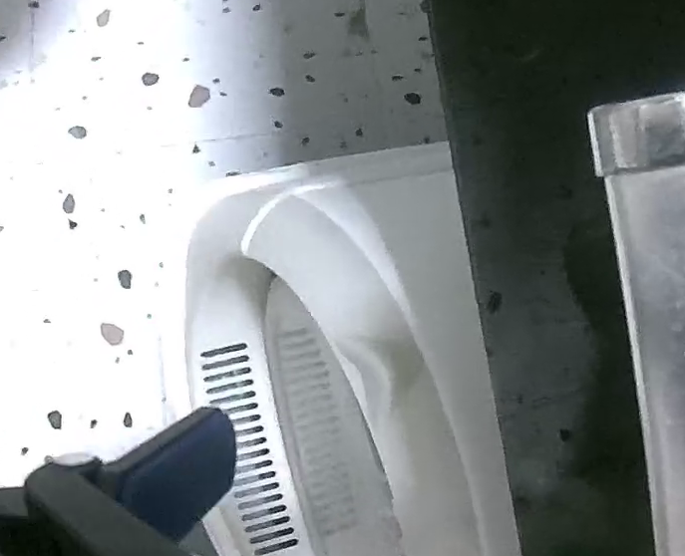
Q: Could you estimate how far the point at x=52, y=258 is from the camera? Tell me briefly.
A: The point at x=52, y=258 appears at a camera distance of 56.6 centimetres.
Q: quick q: the point at x=55, y=88 under 80 centimetres from the cam?
A: yes
Q: Need depth of the point at x=62, y=147 from the camera. Tell me briefly.
A: Along the camera's viewing axis, the point at x=62, y=147 is 57.0 centimetres out.
Q: i need the depth for the point at x=423, y=242
Tell me briefly.
A: The point at x=423, y=242 is at a depth of 34.2 centimetres.
Q: What is the distance between the camera and the point at x=284, y=445? Tell me briefly.
A: From the lens, the point at x=284, y=445 is about 47.4 centimetres away.
Q: How far back from the lens is the point at x=282, y=450? Tell me briefly.
A: From the viewpoint of this photo, the point at x=282, y=450 is 48.0 centimetres away.
Q: Need depth of the point at x=288, y=104 from the camera. Tell me briefly.
A: In this image, the depth of the point at x=288, y=104 is roughly 64.5 centimetres.
Q: Please compute the straight-line distance between the point at x=55, y=88 and the point at x=52, y=258. Tell me briefly.
A: Going straight from the point at x=55, y=88 to the point at x=52, y=258 covers 13.7 centimetres.
